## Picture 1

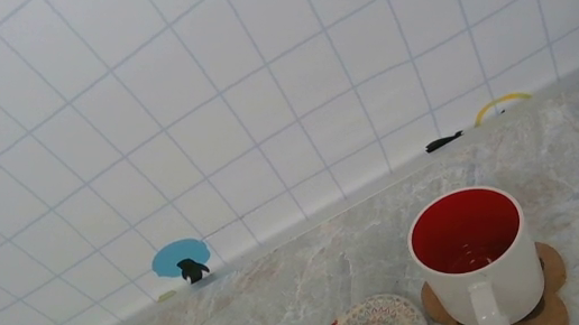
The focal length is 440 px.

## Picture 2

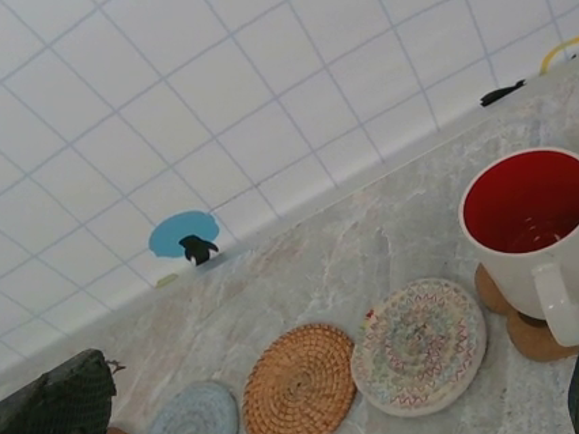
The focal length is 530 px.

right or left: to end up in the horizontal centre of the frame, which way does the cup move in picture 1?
left

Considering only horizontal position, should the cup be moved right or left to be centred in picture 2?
left

